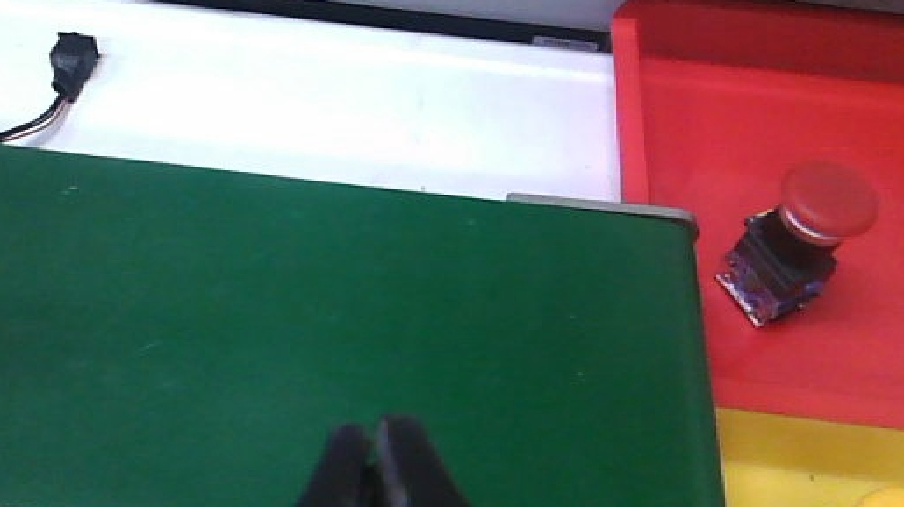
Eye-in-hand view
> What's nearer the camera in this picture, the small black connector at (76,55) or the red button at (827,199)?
the red button
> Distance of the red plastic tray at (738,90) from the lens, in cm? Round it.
48 cm
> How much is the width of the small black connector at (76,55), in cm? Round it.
2 cm
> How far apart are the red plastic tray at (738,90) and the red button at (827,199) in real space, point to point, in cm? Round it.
16 cm
